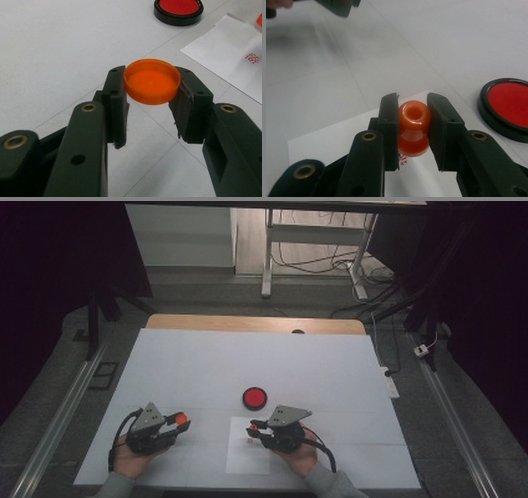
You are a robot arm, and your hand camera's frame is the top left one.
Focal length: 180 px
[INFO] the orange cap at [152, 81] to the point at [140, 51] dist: 14 cm
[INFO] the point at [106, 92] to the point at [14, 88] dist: 15 cm
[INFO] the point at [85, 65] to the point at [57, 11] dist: 12 cm
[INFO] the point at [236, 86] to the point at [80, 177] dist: 19 cm
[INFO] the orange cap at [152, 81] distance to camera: 8 cm
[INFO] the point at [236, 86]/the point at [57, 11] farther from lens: The point at [57, 11]
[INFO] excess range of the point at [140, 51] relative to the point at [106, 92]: 14 cm
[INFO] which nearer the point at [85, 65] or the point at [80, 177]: The point at [80, 177]
